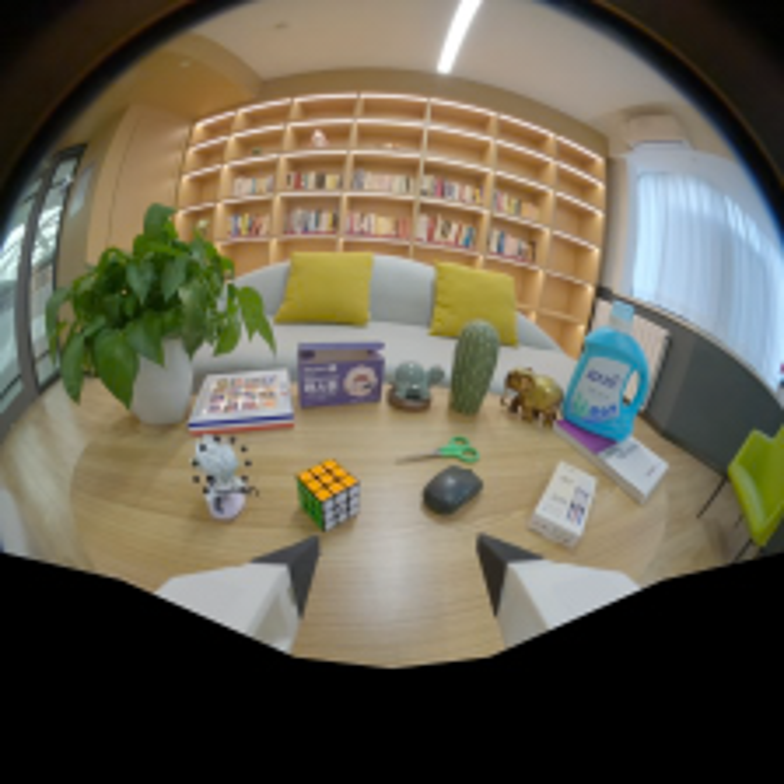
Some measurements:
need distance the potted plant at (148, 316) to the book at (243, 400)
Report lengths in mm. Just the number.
239
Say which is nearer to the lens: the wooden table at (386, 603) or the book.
wooden table
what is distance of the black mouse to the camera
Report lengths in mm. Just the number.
364
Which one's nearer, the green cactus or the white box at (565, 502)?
white box
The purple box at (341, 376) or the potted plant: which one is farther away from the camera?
purple box
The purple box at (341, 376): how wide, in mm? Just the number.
155
